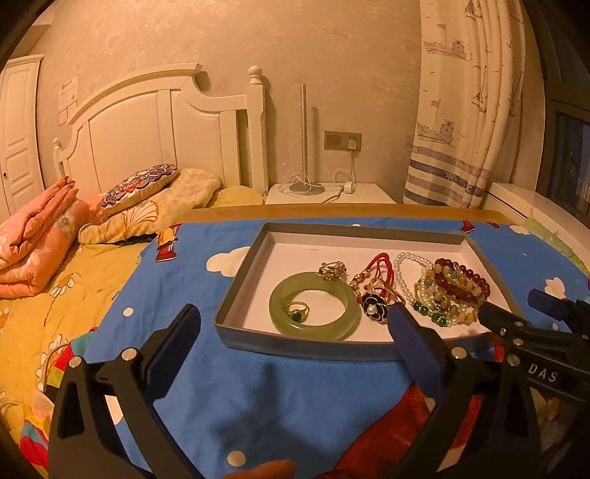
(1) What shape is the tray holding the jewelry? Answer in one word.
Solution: Rectangular
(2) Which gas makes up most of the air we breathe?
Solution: Nitrogen
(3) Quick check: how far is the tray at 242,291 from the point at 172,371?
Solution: 13.9 cm
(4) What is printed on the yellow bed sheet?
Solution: White flowers
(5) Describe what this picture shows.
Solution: A shallow tray of jewelry sits on a blue cloth in a bedroom, with black gripper fingers in front and a bed with a white headboard behind.
